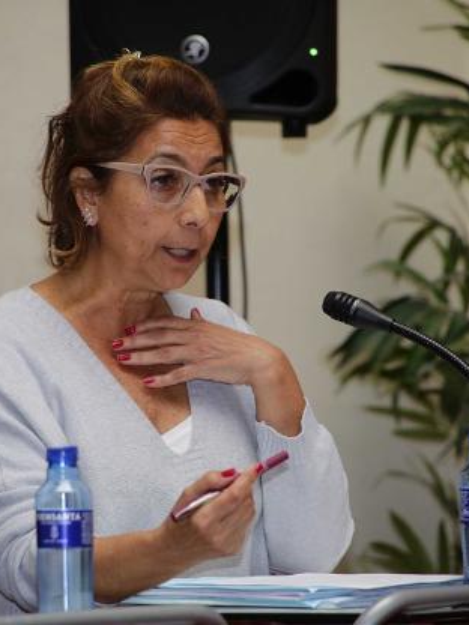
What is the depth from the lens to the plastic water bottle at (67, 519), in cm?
618.7
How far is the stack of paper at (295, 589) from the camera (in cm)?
620.9
